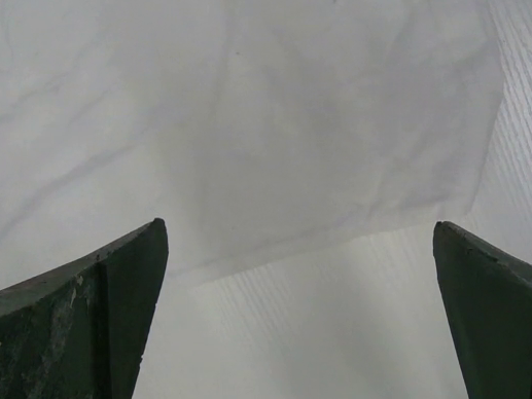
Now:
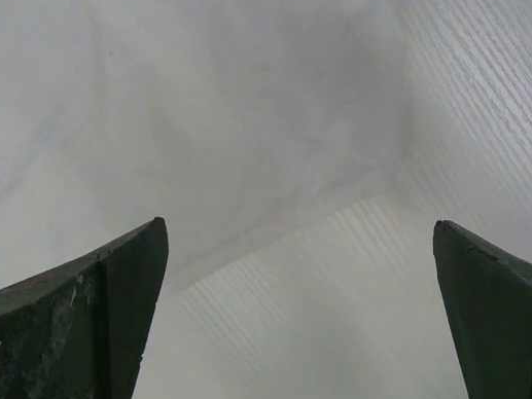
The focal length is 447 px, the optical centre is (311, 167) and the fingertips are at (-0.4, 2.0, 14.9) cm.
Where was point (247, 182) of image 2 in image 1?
[335, 186]
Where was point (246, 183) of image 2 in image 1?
[334, 187]
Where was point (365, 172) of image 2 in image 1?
[444, 197]
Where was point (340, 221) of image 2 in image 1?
[412, 234]
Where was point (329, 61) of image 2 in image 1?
[432, 96]
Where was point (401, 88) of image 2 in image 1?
[490, 131]
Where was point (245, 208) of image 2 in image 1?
[328, 208]
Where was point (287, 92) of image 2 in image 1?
[388, 116]
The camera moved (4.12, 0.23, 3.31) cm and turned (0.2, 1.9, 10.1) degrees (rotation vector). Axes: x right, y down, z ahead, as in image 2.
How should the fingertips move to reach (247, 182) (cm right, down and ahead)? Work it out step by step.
Same point in image 1: (335, 186)
Lens distortion: small
With the camera's turn undone = (335, 186) rotated by (-0.2, -1.9, -10.1) degrees = (323, 184)
Parallax in x = 323 − 247 = 76 px
Pixels from centre = 323 − 311 = 12 px
Depth = (focal length × move right − pixels from centre × move ahead) ÷ parallax = (447 × 4.12 − 12 × 3.31) ÷ 76 = (1841.64 − 39.72) ÷ 76 = 1801.92 ÷ 76 = 23.7 cm
Right of the camera = (x − centre x) × depth ÷ focal length = (247 − 311) × 23.7 ÷ 447 = -3.4 cm
Down from the camera = (y − centre y) × depth ÷ focal length = (182 − 167) × 23.7 ÷ 447 = 0.8 cm
From the fingertips = (right, down, depth) − fingertips = (-3.4, 0.8, 23.7) − (-0.4, 2.0, 14.9) = (-3.0, -1.2, 8.8) cm
If I closed now, would that point be between the fingertips? no
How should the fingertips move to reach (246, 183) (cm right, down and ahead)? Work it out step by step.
Same point in image 1: (334, 187)
Lens distortion: small
With the camera's turn undone = (334, 187) rotated by (-0.2, -1.9, -10.1) degrees = (323, 185)
Parallax in x = 323 − 246 = 77 px
Pixels from centre = 323 − 311 = 12 px
Depth = (focal length × move right − pixels from centre × move ahead) ÷ parallax = (447 × 4.12 − 12 × 3.31) ÷ 77 = (1841.64 − 39.72) ÷ 77 = 1801.92 ÷ 77 = 23.4 cm
Right of the camera = (x − centre x) × depth ÷ focal length = (246 − 311) × 23.4 ÷ 447 = -3.4 cm
Down from the camera = (y − centre y) × depth ÷ focal length = (183 − 167) × 23.4 ÷ 447 = 0.8 cm
From the fingertips = (right, down, depth) − fingertips = (-3.4, 0.8, 23.4) − (-0.4, 2.0, 14.9) = (-3.0, -1.2, 8.5) cm
If I closed now, would that point be between the fingertips? no
